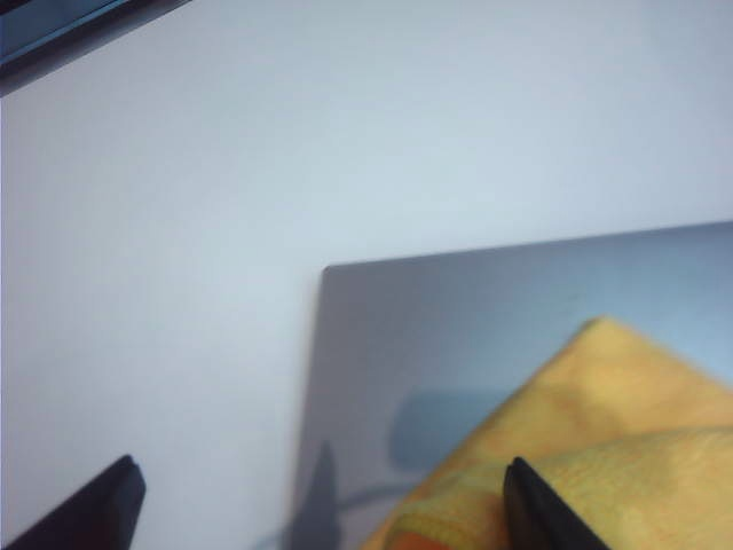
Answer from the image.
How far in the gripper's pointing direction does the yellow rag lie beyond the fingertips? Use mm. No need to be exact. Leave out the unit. 62
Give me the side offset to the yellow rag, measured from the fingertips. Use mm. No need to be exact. 92 to the right
